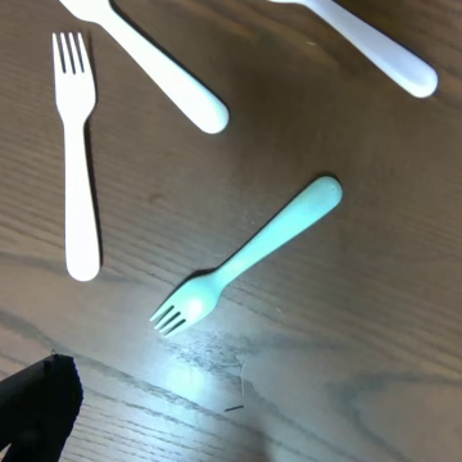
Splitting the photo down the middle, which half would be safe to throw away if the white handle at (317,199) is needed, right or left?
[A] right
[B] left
[B] left

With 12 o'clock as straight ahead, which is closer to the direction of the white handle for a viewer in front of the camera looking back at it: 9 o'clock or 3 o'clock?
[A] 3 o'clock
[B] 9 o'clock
[B] 9 o'clock

